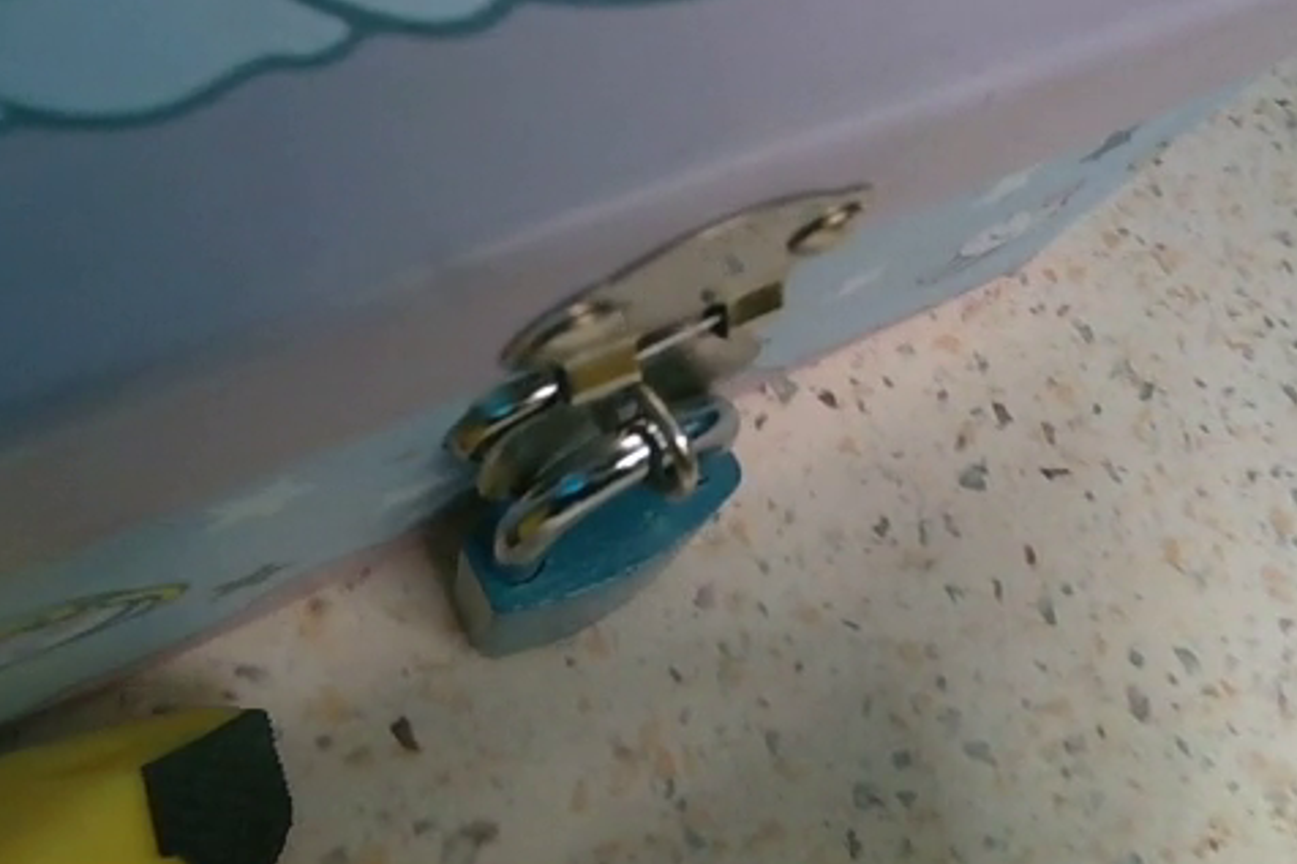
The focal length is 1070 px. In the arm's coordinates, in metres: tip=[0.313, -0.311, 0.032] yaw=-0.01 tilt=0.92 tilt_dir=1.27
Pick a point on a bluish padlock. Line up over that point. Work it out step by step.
Bluish padlock: at (589, 541)
Where the gripper would land: (722, 778)
Gap right in the picture ≈ -0.020 m
Gap up in the picture ≈ 0.018 m
Picture right, in the arm's axes = (cos(yaw), sin(yaw)) = (cos(-0.01), sin(-0.01)) = (1.000, -0.010)
Picture up, in the arm's axes = (-sin(yaw), cos(yaw)) = (0.010, 1.000)
Move = gap right × picture right + gap up × picture up = -0.020 × (1.000, -0.010) + 0.018 × (0.010, 1.000) = (-0.020, 0.018) m
Target = tip + move = (0.313, -0.311) + (-0.020, 0.018) = (0.293, -0.293) m
Length of the move = √((-0.020)² + 0.018²) = 0.027 m
Lined up to begin with (within 0.02 m)? 0.027 ≥ 0.02, so no
